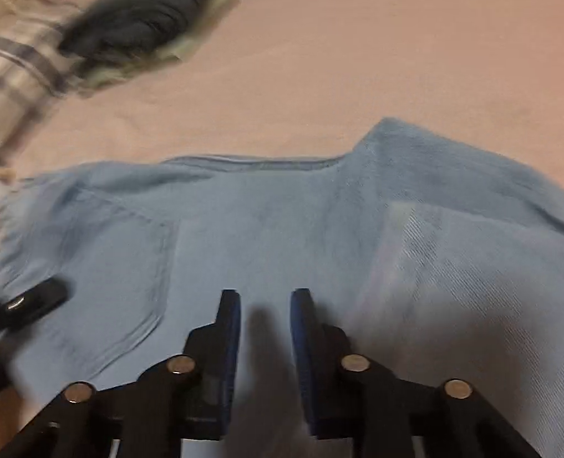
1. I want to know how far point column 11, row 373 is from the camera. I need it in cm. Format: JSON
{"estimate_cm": 15.6}
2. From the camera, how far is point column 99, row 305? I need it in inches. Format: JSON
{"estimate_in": 6.7}
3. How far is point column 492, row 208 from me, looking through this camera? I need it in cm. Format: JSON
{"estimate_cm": 11.9}
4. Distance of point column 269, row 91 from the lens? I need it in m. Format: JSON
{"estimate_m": 0.246}
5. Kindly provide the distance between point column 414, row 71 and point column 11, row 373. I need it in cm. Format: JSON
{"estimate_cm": 33.6}
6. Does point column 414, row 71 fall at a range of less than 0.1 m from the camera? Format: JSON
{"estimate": false}
